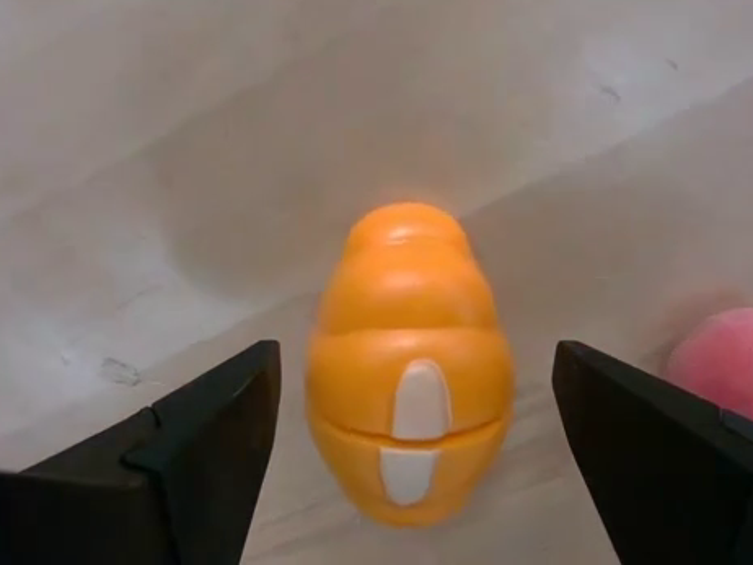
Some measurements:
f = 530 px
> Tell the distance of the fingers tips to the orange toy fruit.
0.6 inches
